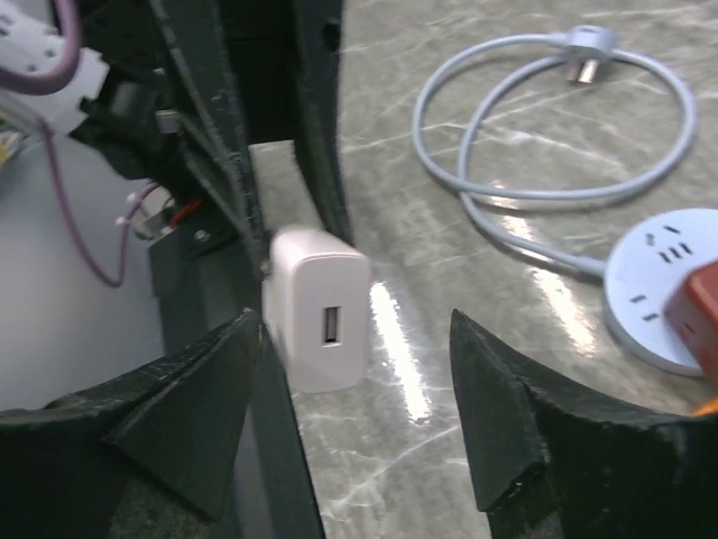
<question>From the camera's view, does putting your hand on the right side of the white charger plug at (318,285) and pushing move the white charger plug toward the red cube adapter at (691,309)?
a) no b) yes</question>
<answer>a) no</answer>
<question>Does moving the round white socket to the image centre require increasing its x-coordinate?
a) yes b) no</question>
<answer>b) no</answer>
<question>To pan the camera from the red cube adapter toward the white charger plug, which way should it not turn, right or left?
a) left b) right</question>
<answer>b) right</answer>
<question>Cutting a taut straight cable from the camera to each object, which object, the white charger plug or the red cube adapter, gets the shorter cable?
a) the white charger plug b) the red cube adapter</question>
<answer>a) the white charger plug</answer>
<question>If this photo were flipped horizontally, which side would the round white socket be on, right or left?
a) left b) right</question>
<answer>a) left</answer>
